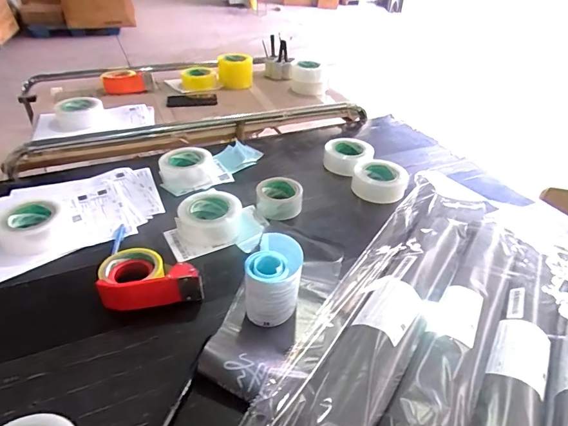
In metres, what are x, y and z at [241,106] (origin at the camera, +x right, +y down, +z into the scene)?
(-0.160, -0.399, 1.428)

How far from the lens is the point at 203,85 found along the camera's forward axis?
4.705 ft

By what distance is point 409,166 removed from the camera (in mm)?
1049

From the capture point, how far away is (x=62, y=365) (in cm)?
53.7

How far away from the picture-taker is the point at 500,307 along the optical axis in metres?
0.564

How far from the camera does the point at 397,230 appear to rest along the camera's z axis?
2.363 ft

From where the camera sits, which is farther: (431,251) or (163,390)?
(431,251)

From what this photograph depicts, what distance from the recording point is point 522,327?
21.03 inches

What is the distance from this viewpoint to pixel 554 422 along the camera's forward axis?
431 mm

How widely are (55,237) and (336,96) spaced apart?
1.049 m

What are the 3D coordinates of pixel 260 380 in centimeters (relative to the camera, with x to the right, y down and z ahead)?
(-3.1, 22.3, 50.7)

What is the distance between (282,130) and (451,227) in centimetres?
66.1

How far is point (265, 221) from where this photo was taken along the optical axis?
0.823 metres

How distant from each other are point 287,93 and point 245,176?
1.934ft

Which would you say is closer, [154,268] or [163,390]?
[163,390]

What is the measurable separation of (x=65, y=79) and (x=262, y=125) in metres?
0.767

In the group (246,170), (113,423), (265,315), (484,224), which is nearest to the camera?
(113,423)

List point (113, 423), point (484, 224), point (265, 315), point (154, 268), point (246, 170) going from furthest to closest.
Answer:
point (246, 170)
point (484, 224)
point (154, 268)
point (265, 315)
point (113, 423)

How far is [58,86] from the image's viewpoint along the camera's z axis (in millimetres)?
1399

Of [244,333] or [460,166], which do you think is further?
[460,166]

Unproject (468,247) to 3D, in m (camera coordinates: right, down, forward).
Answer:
(0.326, 0.061, 0.674)

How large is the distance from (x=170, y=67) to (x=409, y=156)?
0.965 meters

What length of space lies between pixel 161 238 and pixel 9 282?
26.4cm
